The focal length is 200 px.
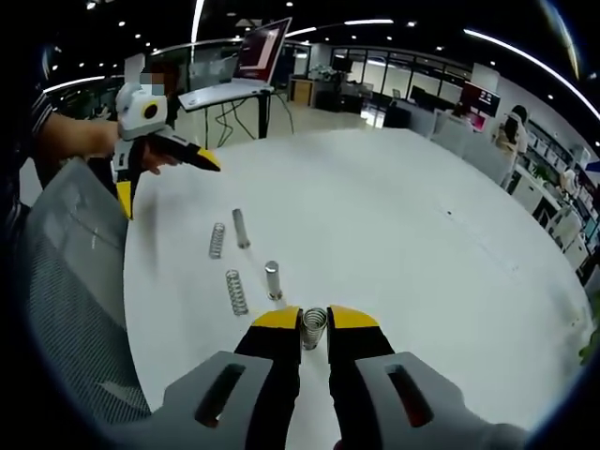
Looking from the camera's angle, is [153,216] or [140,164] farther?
[153,216]

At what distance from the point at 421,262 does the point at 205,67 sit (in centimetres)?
550.1

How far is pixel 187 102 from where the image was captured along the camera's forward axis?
1.339ft

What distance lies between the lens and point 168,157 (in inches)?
10.09

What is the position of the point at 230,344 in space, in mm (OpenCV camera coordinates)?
(-75, 118, 158)

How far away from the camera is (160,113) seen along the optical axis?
0.194 meters

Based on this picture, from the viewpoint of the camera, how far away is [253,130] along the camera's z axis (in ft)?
8.214

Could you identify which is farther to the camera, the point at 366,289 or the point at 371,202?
the point at 371,202

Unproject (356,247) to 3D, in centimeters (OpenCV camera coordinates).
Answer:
(6.8, 3.3, 26.4)

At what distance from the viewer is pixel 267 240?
26.4 cm

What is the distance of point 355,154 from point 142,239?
527mm

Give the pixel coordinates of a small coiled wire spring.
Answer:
(313, 329)

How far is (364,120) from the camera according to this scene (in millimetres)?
3840

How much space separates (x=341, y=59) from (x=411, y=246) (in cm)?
469.0

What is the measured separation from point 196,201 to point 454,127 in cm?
118.7

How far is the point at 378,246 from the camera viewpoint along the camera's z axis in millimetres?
270

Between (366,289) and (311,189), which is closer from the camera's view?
(366,289)

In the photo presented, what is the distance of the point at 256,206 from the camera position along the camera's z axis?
0.314m
